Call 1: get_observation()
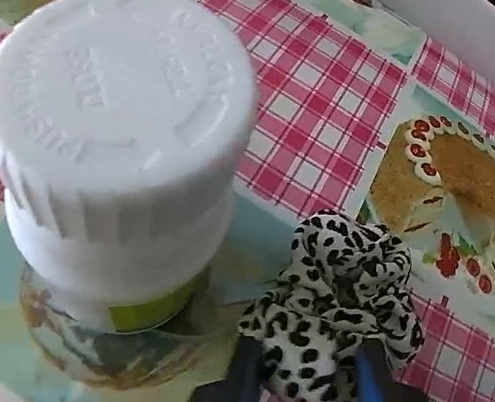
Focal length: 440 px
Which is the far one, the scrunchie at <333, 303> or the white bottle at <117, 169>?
The scrunchie
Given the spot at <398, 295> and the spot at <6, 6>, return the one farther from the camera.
The spot at <6, 6>
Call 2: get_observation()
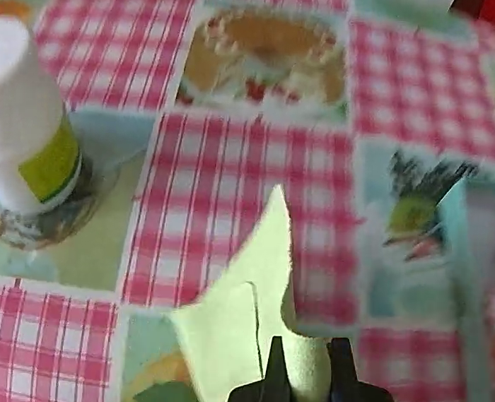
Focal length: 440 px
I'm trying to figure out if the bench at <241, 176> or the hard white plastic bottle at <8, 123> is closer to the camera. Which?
The hard white plastic bottle
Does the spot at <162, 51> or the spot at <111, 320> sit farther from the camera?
The spot at <162, 51>
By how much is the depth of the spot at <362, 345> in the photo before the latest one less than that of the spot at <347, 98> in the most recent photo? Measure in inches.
6.9 inches
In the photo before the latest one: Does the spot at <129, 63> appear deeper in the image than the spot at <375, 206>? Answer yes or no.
No
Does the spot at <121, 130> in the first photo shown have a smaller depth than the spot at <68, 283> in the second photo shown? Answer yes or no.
Yes
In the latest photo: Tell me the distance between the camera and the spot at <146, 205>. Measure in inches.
9.4 inches
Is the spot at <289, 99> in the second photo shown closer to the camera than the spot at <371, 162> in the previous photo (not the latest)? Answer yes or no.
No
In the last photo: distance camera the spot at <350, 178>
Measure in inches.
10.1 inches
